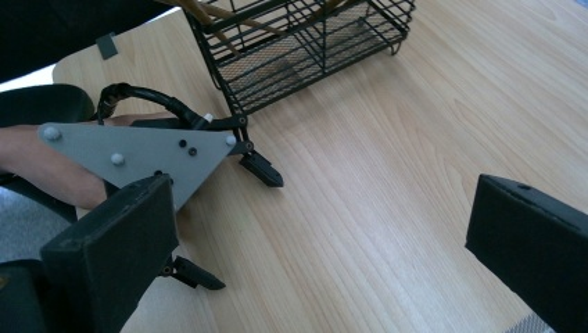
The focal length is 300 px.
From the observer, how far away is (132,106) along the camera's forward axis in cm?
34.8

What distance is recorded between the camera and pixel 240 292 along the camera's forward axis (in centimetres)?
24.6

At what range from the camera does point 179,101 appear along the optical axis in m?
0.191

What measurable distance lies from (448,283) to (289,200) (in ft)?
0.477

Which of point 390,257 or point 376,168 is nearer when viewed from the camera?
point 390,257

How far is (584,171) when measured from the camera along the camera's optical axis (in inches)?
10.30

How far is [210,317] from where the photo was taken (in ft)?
0.787

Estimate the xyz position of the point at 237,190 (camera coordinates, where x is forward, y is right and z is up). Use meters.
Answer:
(0.288, -0.053, -0.024)

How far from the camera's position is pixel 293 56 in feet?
1.166

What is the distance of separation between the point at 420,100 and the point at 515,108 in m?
0.090

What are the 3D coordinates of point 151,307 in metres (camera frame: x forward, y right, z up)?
(0.248, -0.117, -0.117)

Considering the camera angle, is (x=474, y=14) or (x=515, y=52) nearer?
(x=515, y=52)

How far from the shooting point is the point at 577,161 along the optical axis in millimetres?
267

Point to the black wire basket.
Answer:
(304,42)

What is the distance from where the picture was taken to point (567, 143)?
0.275 m

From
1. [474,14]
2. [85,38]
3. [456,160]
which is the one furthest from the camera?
[85,38]

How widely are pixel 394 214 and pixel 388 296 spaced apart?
67 mm

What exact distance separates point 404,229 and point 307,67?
19.2cm
